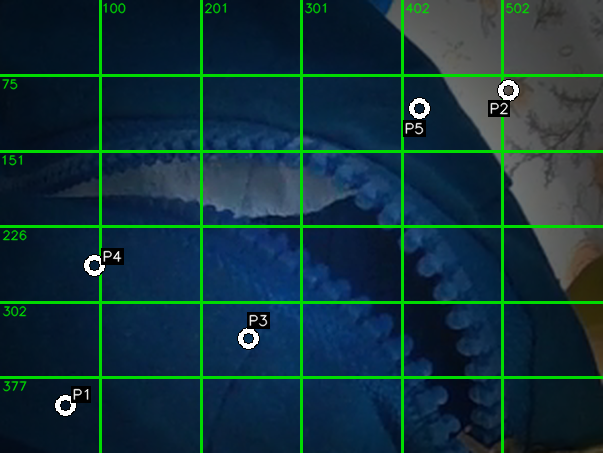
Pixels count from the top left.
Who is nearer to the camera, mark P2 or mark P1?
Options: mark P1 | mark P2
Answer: mark P1
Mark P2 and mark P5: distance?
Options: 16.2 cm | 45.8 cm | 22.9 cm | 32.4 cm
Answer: 22.9 cm
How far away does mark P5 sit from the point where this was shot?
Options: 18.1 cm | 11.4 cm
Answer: 11.4 cm
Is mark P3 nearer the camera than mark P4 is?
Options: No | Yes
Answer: Yes
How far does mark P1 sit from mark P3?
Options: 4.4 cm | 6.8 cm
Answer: 4.4 cm
